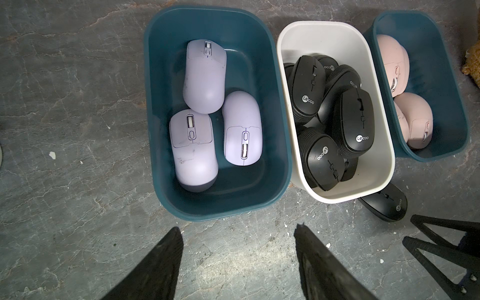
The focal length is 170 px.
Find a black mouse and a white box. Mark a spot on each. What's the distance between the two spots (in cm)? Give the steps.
Black mouse: at (385, 203), depth ≈ 28.9 cm
White box: at (307, 38), depth ≈ 27.4 cm
Offset across the image ≈ 29.4 cm
Depth offset = 28.9 - 27.4 = 1.5 cm
Total distance = √(offset across the image² + depth offset²) = √(29.4² + 1.5²) = 29.4 cm
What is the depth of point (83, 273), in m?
0.210
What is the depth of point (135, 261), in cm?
22.3
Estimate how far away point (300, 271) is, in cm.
9.0
